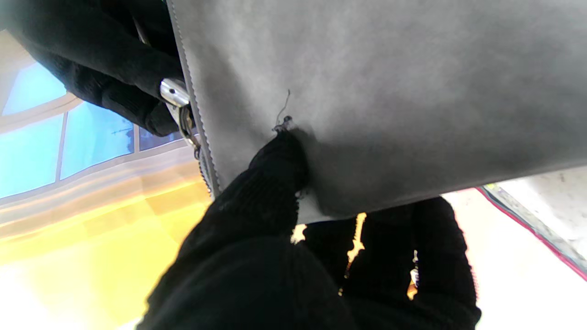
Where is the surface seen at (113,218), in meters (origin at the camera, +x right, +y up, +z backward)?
(-0.376, -0.107, -0.525)

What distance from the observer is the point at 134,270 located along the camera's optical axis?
0.479 metres

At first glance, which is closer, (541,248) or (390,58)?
(390,58)

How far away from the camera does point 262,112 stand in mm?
134

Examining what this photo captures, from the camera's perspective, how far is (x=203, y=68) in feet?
0.455

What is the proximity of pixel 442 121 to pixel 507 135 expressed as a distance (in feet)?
0.066

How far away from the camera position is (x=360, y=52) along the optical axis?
10.3 cm

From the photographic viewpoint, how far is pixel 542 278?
0.174m

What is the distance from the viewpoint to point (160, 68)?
0.124 metres

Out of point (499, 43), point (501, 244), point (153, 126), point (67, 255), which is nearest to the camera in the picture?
point (499, 43)

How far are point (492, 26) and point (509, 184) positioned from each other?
14.1 cm

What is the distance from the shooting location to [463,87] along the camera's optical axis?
8.7 centimetres

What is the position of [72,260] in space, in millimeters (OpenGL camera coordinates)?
(-446, -188, -501)

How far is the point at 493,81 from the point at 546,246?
0.495 feet

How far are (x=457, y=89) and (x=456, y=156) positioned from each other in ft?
0.079

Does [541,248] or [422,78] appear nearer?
[422,78]

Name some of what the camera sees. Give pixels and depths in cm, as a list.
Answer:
- pouch (389, 82): 9.9 cm

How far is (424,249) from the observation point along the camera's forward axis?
0.370ft
